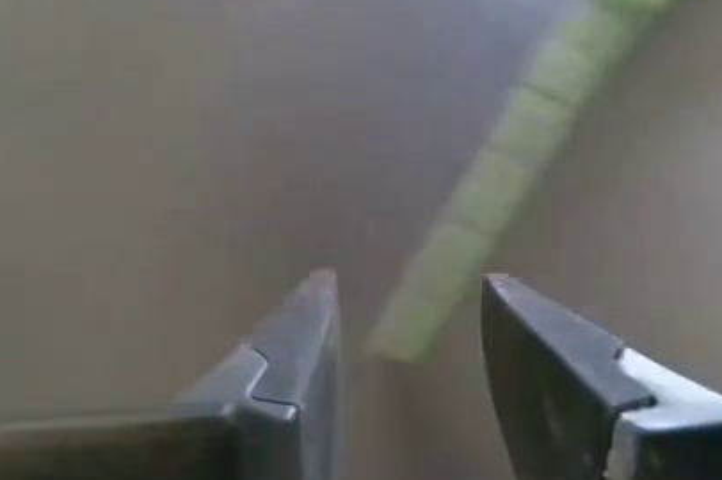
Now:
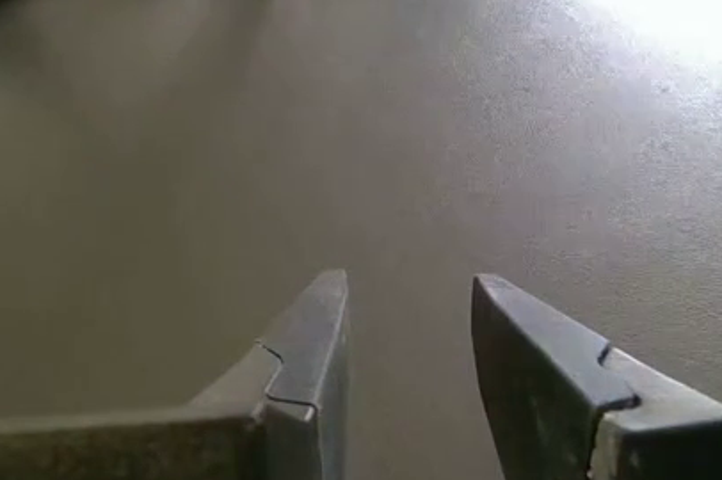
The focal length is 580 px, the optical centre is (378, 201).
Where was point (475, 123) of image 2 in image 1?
[356, 150]
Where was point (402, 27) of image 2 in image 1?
out of view
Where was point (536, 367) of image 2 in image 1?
on the gripper
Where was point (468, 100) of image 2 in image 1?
[349, 101]
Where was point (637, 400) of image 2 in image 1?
on the gripper
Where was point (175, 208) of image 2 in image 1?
out of view
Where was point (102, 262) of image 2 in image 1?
out of view
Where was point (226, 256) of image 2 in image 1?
[24, 395]
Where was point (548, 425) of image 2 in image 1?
on the gripper
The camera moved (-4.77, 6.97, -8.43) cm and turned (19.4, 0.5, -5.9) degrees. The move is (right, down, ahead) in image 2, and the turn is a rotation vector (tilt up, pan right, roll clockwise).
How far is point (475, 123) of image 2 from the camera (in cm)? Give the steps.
Same point in image 1: (356, 150)
Lens distortion: small
Without the rotation = (356, 150) rotated by (-19.4, -0.5, 5.9) degrees = (345, 347)
Shift in y = 347 - 123 = 224 px
Pixels from centre = 347 - 201 = 146 px
Depth = (focal length * move down - pixels from centre * move ahead) / shift = (580 * 6.97 - 146 * (-8.43)) / 224 = (4042.6 - (-1230.78)) / 224 = 5273.38 / 224 = 23.5 cm
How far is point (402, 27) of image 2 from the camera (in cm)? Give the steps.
Same point in image 1: out of view, so can't triangulate
Depth by eye: about 29.4 cm
